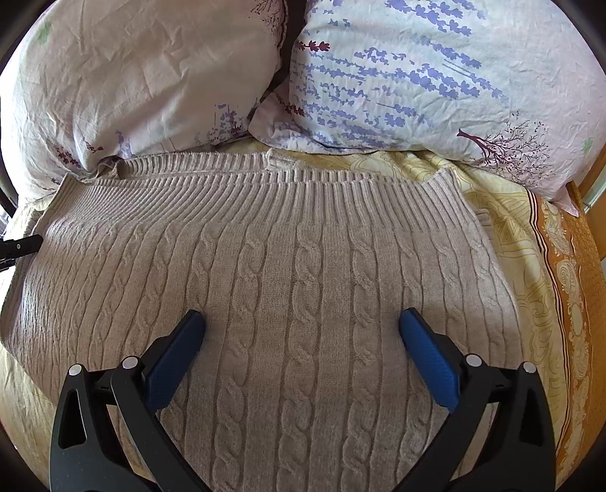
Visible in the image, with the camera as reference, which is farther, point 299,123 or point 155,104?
point 299,123

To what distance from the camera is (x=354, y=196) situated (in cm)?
14.1

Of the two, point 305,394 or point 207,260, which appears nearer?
point 305,394

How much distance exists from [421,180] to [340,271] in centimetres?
12.5

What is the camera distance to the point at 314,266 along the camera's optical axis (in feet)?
0.359

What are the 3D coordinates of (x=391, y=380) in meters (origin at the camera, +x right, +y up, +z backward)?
(0.035, -0.054, -0.077)

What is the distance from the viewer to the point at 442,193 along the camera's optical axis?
0.455ft

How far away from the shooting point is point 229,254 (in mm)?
113

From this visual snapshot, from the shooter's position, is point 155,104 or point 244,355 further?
point 155,104

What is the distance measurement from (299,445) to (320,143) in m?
0.213

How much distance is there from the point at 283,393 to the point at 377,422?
0.128ft

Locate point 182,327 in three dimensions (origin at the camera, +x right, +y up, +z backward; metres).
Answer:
(-0.047, -0.032, -0.078)

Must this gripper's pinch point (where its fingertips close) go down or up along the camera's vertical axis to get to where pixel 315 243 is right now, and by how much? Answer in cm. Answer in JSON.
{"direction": "up", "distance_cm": 3.8}

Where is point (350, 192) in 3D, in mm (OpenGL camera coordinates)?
(30, 34, -143)

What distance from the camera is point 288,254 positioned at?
0.113 m

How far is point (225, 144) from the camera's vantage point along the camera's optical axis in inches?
7.61

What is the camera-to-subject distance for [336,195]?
0.464 ft

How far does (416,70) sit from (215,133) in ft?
0.551

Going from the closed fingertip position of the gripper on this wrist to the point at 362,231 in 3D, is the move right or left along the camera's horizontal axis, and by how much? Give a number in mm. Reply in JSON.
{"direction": "right", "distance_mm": 30}

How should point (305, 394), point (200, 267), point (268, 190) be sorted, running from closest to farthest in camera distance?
point (305, 394) < point (200, 267) < point (268, 190)

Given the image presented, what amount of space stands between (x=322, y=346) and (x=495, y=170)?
22.6 cm

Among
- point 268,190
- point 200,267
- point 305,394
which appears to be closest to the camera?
point 305,394

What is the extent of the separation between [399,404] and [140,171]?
250 mm

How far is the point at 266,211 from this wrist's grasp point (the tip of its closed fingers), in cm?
6.0

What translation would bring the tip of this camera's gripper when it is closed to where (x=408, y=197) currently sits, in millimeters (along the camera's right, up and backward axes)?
(70, 69, -15)

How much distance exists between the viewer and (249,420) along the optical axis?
6.9 cm

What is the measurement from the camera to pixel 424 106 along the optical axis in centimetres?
13.5
